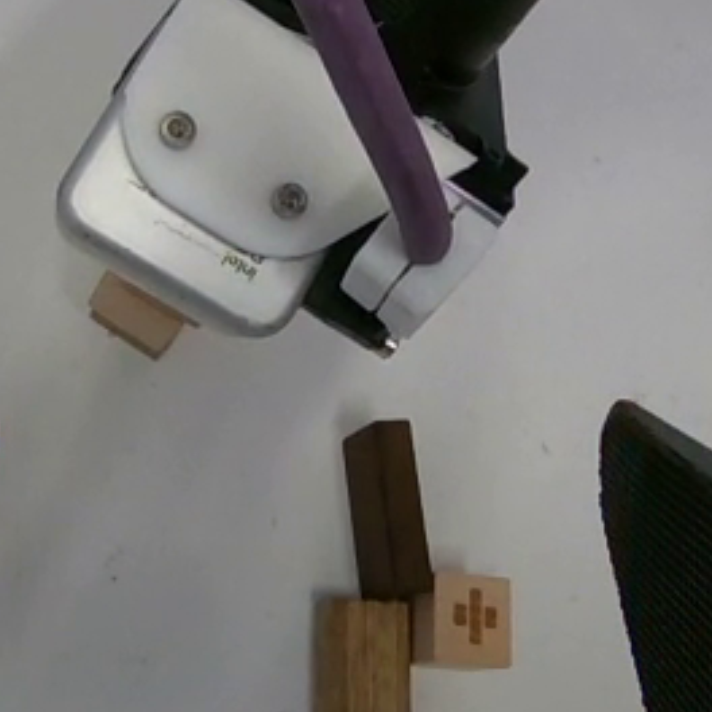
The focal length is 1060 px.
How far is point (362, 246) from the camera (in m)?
0.161
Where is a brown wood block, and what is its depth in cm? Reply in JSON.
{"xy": [362, 710], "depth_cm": 34.7}
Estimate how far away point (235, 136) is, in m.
0.161
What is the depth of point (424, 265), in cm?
15.3
